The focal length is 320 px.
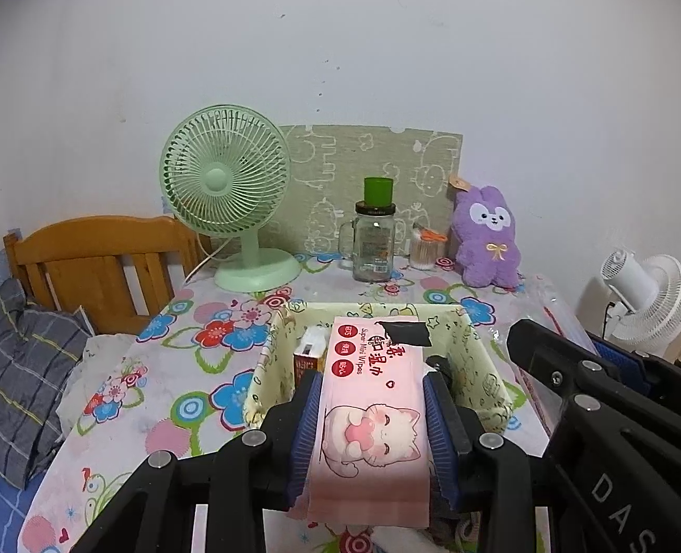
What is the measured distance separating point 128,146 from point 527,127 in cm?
92.7

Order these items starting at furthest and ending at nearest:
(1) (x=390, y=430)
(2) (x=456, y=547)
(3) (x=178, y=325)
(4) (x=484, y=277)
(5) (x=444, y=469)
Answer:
1. (4) (x=484, y=277)
2. (3) (x=178, y=325)
3. (2) (x=456, y=547)
4. (1) (x=390, y=430)
5. (5) (x=444, y=469)

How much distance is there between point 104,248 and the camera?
27.45 inches

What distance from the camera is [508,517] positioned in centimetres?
4.3

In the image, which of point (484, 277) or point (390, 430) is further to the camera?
point (484, 277)

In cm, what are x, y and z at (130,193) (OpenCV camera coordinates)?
(-53.1, -21.4, 66.4)

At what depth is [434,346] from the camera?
33.4 cm

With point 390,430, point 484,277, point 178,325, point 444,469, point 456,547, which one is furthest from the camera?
point 484,277

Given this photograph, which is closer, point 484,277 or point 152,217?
point 484,277

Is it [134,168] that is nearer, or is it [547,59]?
[547,59]

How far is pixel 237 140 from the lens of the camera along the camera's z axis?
41.6 centimetres

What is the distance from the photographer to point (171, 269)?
0.744 meters

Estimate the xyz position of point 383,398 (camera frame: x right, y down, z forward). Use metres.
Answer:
(0.015, 0.044, 0.110)

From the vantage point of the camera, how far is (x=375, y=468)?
0.293ft

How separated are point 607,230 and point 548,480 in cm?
91.1

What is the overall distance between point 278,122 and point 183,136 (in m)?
0.247

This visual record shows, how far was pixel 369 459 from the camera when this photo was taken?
0.092 metres

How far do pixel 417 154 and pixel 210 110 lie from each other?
0.415 meters

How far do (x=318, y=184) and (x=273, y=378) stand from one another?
0.492 meters

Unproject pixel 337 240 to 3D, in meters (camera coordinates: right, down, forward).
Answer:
(-0.007, -0.080, 0.711)

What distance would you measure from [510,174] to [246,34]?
0.653 metres

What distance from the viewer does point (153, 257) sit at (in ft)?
2.316

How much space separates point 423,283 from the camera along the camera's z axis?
58.3 centimetres
